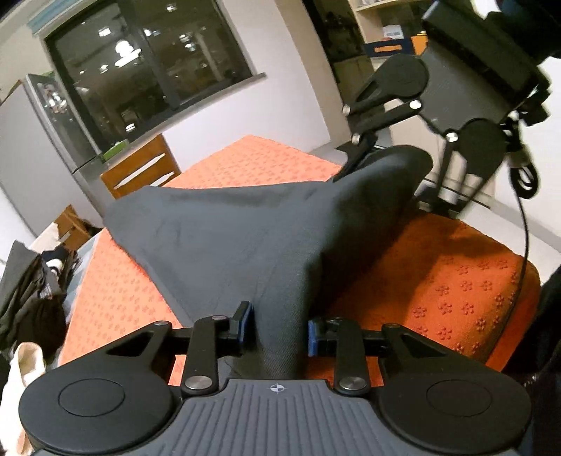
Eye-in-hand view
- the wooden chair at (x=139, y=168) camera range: 125.0 cm
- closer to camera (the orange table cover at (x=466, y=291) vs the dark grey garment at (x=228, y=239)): the orange table cover
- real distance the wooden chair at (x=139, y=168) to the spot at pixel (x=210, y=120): 85.3 cm
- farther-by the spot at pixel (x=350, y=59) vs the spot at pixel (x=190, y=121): 57.1 cm
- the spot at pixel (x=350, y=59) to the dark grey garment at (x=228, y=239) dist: 306.1 cm
